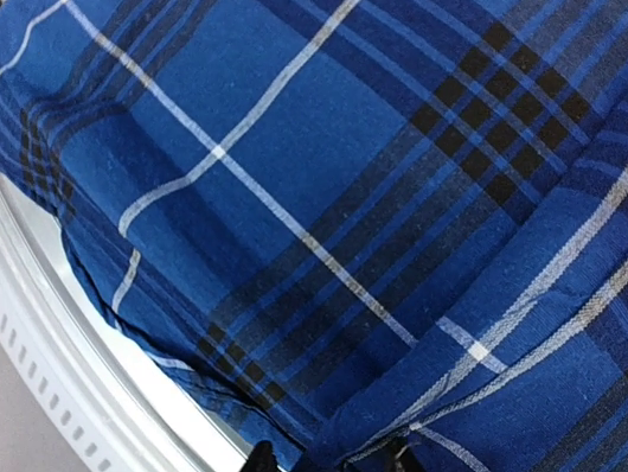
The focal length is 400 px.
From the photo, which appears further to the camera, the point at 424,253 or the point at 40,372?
the point at 40,372

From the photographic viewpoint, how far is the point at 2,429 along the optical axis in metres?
0.214

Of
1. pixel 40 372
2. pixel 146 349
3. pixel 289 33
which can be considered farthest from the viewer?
pixel 40 372

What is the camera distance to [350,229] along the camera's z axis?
0.361 ft

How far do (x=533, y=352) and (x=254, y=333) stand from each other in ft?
0.237

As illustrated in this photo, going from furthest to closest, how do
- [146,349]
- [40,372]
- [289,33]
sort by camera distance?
[40,372] → [146,349] → [289,33]

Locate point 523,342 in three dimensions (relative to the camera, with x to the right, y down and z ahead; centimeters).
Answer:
(4.6, 2.3, 7.9)

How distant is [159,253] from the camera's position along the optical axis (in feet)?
0.356

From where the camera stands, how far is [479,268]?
0.330 feet

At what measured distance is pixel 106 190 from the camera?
11.0 cm

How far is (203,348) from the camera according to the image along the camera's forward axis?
132mm

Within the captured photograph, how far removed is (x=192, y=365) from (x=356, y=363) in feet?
0.208

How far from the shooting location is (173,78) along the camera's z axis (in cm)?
11.8

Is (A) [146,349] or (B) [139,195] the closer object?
(B) [139,195]

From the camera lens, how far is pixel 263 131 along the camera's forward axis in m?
0.114

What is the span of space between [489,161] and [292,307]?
0.066m

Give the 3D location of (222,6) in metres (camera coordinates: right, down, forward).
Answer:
(-0.029, -0.072, 0.112)

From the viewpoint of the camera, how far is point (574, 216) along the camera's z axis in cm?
7.9

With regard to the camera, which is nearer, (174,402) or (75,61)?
(75,61)

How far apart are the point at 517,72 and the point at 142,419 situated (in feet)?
0.623

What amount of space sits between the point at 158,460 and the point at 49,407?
0.082 metres

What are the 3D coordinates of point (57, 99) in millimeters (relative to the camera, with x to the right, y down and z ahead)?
(-95, -51, 123)

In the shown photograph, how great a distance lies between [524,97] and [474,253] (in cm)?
4.3
